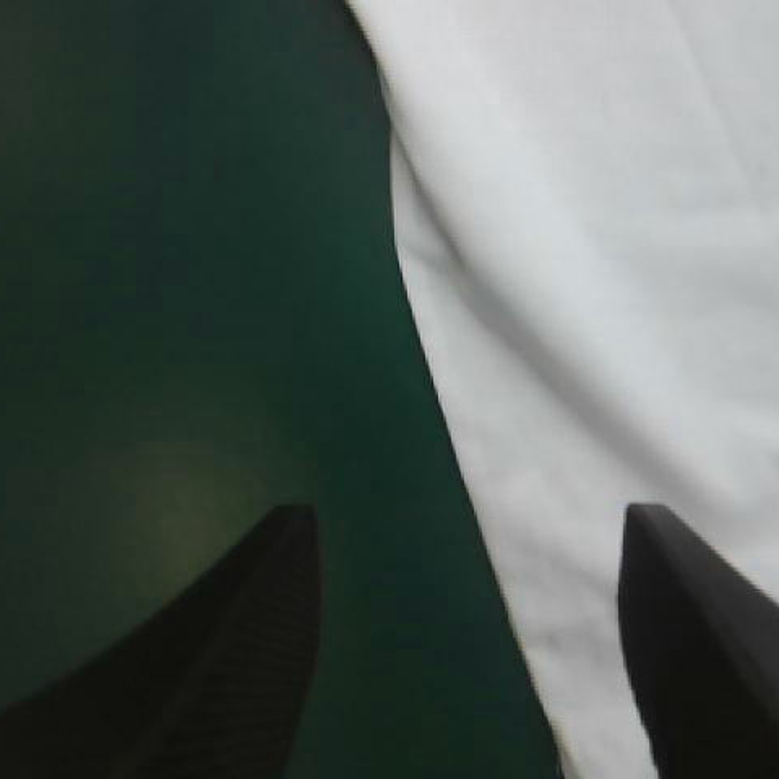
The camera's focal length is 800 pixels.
left or right from the gripper to the white fabric at (695, 223): right
approach-axis distance from fingertips to the white fabric at (695, 223): 12.9 cm
the white fabric at (695, 223) above/below tool axis (wrist cam): up 2.4 cm
